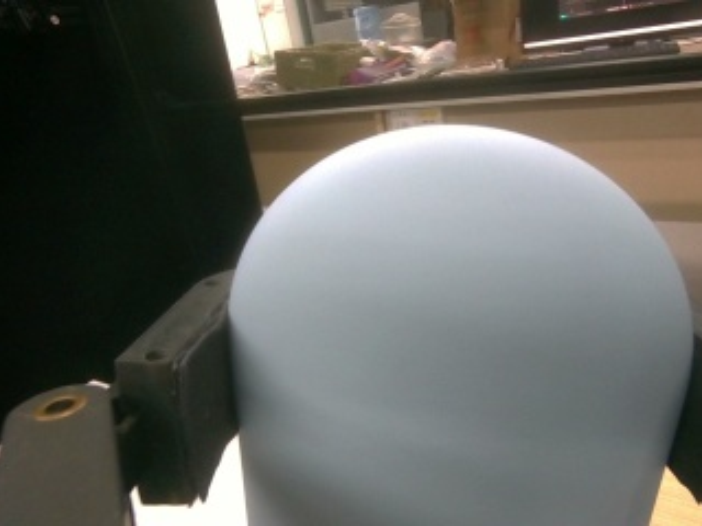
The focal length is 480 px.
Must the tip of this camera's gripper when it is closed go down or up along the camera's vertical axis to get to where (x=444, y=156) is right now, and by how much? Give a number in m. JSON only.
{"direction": "up", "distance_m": 0.023}

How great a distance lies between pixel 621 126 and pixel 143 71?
1.27 meters

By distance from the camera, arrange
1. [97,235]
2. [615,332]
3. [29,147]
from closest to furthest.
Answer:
[615,332] → [29,147] → [97,235]

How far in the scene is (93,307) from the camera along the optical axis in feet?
4.14

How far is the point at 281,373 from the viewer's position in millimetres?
75

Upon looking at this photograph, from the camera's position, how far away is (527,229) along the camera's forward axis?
0.07m

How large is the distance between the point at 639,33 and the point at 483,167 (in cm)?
175.4

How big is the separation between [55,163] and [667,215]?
1.64m

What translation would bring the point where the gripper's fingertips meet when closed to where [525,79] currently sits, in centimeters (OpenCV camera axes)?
(32.9, -36.9, 80.7)

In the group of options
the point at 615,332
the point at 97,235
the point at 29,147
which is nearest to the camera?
the point at 615,332

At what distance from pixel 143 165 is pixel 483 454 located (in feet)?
4.37

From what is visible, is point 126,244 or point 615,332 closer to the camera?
point 615,332

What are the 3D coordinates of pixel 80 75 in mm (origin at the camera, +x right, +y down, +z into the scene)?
(-626, -436, 1149)

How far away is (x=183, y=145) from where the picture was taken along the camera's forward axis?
4.152ft

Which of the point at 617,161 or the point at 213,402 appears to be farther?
the point at 617,161

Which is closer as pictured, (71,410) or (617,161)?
(71,410)

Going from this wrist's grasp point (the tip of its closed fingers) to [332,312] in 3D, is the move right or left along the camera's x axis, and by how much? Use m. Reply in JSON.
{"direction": "left", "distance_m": 0.020}

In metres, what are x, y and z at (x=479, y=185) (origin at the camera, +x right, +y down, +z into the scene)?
(0.019, -0.011, 0.069)

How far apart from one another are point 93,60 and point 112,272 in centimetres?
51.8

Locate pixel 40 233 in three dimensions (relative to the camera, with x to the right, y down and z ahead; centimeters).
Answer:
(-71.4, -6.8, 115.0)

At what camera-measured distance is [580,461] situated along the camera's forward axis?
0.07 meters

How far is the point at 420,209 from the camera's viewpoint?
69 mm

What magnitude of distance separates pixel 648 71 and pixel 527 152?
90.3 cm

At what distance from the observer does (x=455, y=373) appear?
2.62 inches

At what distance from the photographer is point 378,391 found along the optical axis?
69 millimetres

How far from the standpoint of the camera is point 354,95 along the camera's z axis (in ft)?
3.68

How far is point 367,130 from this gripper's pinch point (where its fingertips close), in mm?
1493
